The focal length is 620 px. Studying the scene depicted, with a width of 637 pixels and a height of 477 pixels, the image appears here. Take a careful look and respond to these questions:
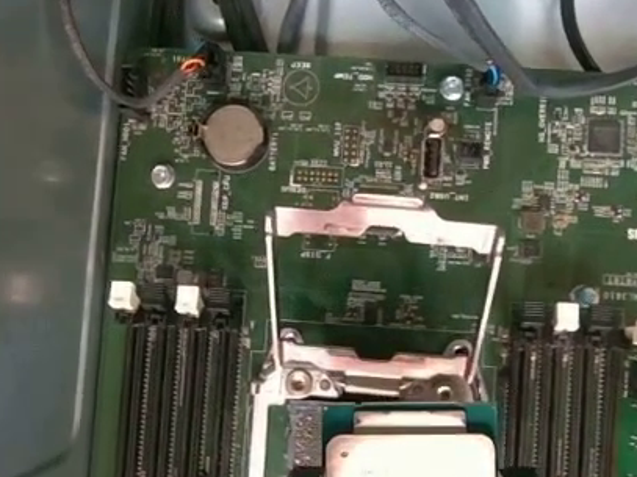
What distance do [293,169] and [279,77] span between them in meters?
0.03

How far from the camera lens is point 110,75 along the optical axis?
0.21 metres

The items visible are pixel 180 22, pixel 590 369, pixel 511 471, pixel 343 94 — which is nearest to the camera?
pixel 511 471

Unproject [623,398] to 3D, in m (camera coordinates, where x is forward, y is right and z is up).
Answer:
(0.182, 0.094, -0.049)

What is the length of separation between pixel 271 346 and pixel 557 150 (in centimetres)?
11.4

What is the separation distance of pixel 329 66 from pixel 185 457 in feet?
0.45

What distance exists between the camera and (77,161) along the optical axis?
0.20 metres

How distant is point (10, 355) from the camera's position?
16.8 cm

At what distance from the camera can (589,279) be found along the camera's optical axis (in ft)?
0.64

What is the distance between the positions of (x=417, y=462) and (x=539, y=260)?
8.3 centimetres

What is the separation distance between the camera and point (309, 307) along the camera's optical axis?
8.05 inches

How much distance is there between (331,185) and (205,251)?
4.7 cm

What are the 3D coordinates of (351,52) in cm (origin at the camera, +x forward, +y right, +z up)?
(22.5, 1.2, 6.7)

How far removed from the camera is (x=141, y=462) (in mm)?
205

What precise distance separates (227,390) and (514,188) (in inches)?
4.50

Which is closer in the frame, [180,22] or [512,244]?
[512,244]

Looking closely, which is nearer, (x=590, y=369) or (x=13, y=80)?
(x=13, y=80)

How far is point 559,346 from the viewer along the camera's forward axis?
0.19 meters

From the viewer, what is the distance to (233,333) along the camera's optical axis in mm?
204

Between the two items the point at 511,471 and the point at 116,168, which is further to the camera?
the point at 116,168

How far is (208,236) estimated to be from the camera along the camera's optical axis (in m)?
0.21

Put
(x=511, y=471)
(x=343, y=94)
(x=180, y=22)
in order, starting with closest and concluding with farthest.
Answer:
(x=511, y=471) < (x=343, y=94) < (x=180, y=22)

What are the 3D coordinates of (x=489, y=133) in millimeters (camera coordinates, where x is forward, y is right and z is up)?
(203, 57, 35)
